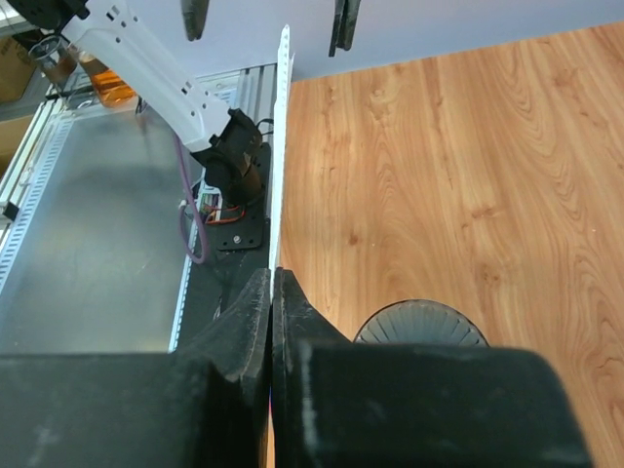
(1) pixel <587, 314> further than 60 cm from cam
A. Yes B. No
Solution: B
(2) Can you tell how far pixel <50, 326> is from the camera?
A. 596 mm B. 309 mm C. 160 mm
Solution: A
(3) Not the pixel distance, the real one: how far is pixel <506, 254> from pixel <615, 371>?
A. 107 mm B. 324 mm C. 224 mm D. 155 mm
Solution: D
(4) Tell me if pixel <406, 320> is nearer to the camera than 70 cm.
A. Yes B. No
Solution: A
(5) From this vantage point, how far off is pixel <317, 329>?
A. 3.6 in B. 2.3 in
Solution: A
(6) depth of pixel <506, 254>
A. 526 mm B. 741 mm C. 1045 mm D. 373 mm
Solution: A
